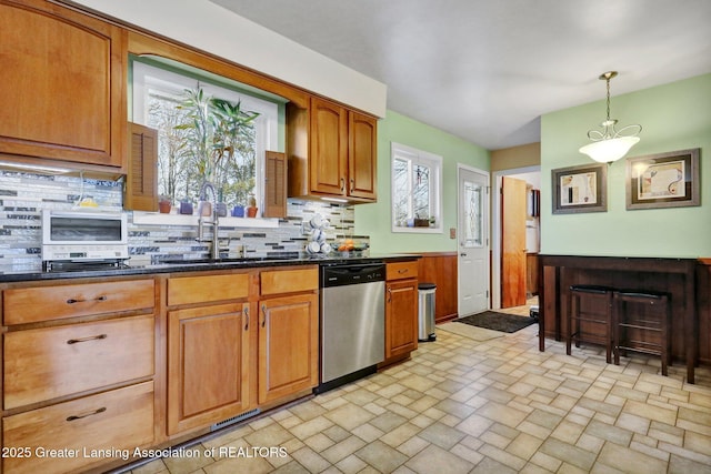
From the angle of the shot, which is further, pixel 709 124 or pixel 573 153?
pixel 573 153

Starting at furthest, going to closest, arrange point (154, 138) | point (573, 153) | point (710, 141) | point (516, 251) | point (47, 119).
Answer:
point (516, 251) > point (573, 153) > point (710, 141) > point (154, 138) > point (47, 119)

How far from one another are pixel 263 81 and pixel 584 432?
10.1 ft

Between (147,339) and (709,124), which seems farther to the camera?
(709,124)

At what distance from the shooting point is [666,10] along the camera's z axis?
216cm

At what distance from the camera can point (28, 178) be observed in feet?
5.93

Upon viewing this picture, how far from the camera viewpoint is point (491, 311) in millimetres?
5293

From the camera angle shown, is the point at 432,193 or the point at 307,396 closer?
the point at 307,396

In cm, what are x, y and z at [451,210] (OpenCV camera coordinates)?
(136, -38, 481)

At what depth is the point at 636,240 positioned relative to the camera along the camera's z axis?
11.1 ft

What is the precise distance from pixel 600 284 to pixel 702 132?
1617 mm

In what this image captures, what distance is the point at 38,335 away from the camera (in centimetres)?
139

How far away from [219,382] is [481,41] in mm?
2905

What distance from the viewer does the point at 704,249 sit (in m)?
3.02

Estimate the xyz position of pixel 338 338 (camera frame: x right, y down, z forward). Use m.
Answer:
(-0.13, 0.74, 2.48)

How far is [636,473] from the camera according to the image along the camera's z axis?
162 centimetres

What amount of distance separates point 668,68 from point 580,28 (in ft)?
4.13

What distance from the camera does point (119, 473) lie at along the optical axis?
1.60 m

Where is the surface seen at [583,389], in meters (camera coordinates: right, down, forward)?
(1.73, 1.16, 2.57)

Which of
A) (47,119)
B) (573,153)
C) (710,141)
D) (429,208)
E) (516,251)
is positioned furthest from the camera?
(516,251)

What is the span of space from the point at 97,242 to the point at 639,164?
177 inches

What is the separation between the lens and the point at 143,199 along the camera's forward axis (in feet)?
6.83

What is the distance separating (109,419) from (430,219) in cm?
380
